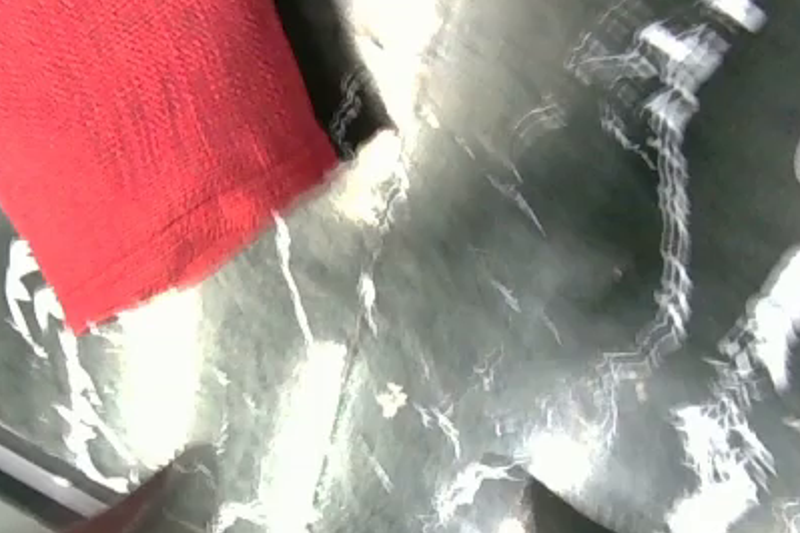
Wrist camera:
Input: In the direction the gripper is pointing, how far off is the red cloth at pixel (91, 31)?
Output: 2.3 inches.
Input: Would the gripper have to move left or right to meet the red cloth at pixel (91, 31)?
Output: Left.
